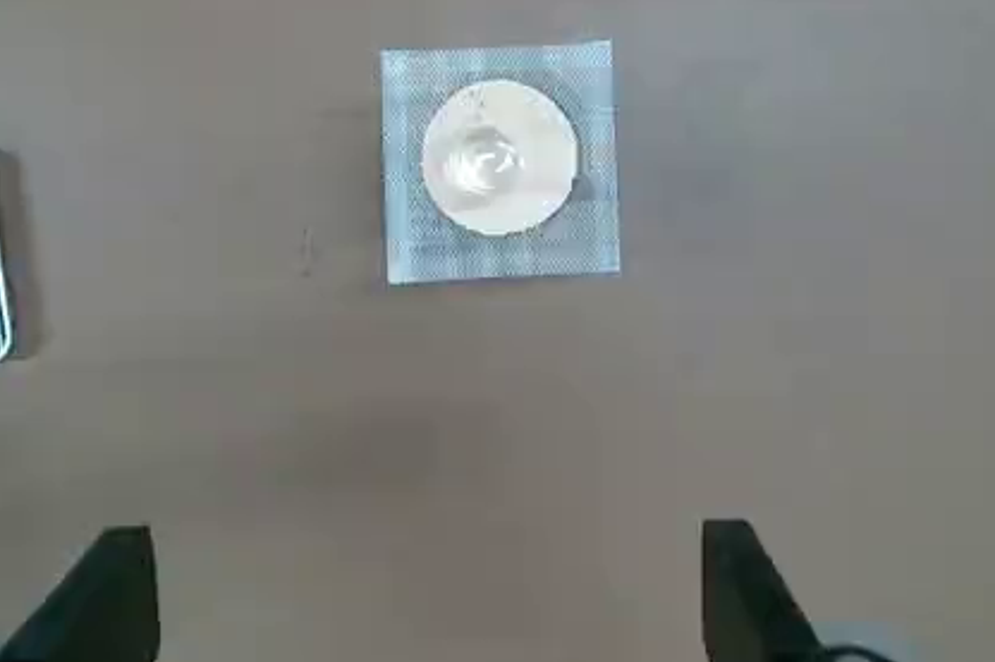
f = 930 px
Could you tell me the width of the round tan disc?
Answer: 82 millimetres.
